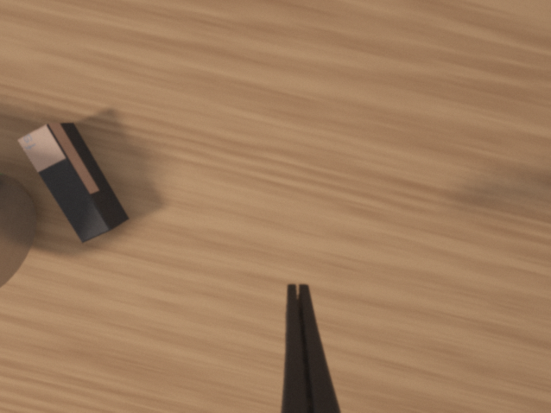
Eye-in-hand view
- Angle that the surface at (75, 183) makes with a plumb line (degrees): 89 deg
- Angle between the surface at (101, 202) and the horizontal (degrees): 89 deg
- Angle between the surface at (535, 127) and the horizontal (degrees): 0 deg
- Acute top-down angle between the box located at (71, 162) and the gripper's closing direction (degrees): 64 deg
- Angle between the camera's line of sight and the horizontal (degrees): 74 deg
